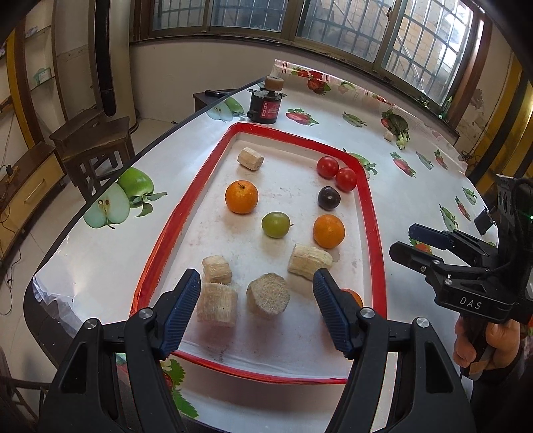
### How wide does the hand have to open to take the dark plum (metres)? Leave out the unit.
0.028

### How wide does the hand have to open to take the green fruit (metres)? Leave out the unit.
0.030

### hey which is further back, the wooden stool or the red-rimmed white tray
wooden stool

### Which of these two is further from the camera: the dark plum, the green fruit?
dark plum

